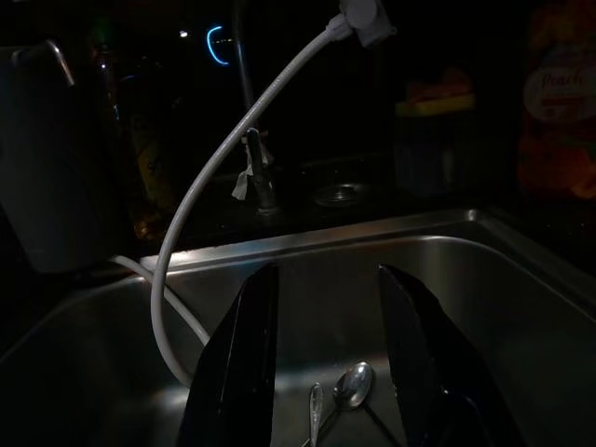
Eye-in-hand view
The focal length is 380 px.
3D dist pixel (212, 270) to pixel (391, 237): 0.208 m
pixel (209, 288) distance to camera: 0.444 m
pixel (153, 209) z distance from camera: 0.463 m
